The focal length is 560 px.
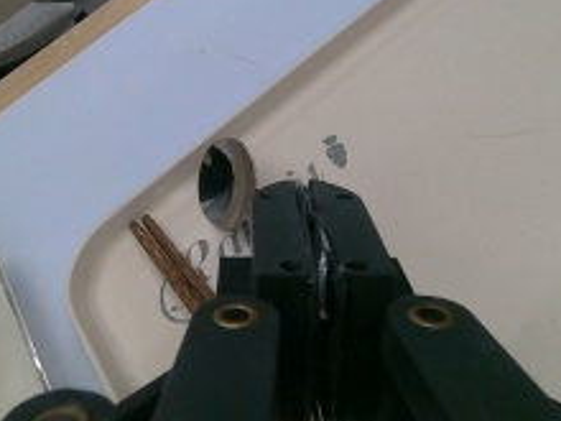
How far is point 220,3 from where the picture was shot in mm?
348

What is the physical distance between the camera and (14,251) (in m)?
0.27

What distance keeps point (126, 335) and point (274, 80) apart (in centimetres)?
13.3

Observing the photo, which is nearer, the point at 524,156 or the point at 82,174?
the point at 524,156

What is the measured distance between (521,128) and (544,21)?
0.06m

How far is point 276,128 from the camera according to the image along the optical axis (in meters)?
0.26

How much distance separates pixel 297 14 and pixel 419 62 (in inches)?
3.63

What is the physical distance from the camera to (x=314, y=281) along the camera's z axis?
8.5cm

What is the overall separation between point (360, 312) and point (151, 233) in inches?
6.72

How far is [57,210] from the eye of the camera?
0.28m

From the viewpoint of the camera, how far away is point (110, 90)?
1.085ft

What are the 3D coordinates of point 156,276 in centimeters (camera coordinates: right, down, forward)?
(-5.1, 2.7, 22.7)

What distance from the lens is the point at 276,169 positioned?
24.1 centimetres

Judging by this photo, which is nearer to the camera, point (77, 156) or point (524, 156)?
point (524, 156)

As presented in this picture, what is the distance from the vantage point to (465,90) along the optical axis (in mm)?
232

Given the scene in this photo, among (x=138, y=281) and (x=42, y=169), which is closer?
(x=138, y=281)

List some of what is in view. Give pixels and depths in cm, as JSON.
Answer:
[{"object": "metal spoon", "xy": [223, 179], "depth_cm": 22.2}]

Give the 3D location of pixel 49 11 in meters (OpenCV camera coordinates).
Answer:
(-0.722, -0.622, 1.665)
